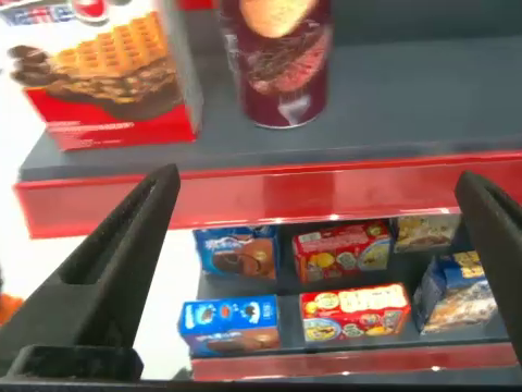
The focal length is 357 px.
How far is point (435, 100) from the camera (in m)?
0.248
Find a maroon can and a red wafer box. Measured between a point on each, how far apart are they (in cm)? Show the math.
Maroon can: at (280, 60), depth ≈ 19.5 cm
Red wafer box: at (115, 75), depth ≈ 18.6 cm
Gap across the image ≈ 8.7 cm
Depth gap = 19.5 − 18.6 = 0.9 cm
Distance = √(gap across the image² + depth gap²) = √(8.7² + 0.9²) = 8.7 cm
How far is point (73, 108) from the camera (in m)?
0.198
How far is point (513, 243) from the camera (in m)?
0.092
